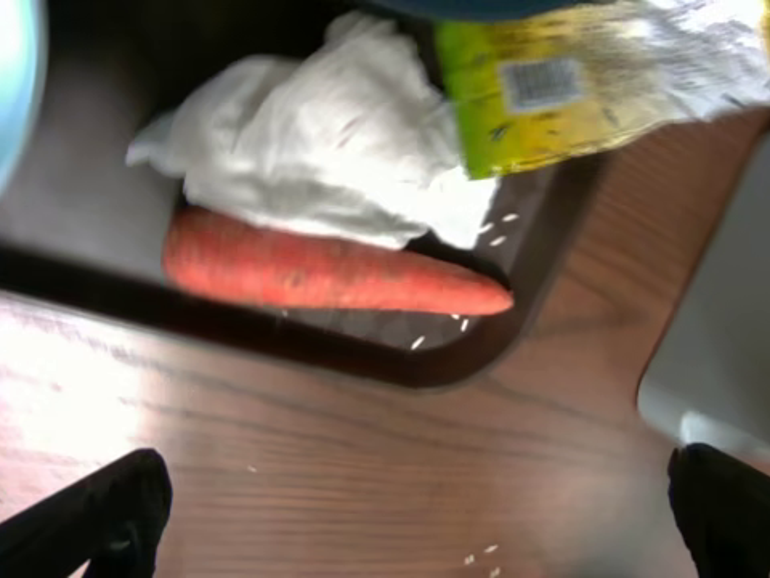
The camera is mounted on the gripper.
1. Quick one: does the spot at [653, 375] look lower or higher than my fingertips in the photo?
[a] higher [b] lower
a
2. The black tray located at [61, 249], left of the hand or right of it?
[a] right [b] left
b
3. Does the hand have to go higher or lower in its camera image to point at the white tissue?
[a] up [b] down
a
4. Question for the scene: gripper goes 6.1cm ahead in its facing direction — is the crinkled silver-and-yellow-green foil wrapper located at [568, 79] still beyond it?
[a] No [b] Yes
b
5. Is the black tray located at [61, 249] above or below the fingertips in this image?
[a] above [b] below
a
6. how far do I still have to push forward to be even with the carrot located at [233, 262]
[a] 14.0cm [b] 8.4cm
b
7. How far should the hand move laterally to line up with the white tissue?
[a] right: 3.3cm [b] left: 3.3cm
b
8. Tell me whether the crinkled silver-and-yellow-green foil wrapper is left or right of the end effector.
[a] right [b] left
a
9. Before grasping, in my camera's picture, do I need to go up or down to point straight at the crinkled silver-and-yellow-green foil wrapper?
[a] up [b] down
a
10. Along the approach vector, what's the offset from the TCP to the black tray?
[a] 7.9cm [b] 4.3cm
a
